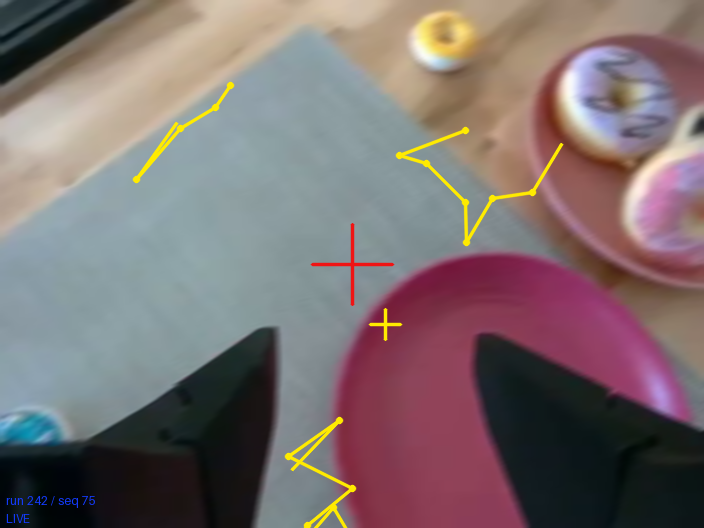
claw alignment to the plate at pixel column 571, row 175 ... 147 mm to the right; 5 mm up
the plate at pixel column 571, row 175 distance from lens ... 323 mm
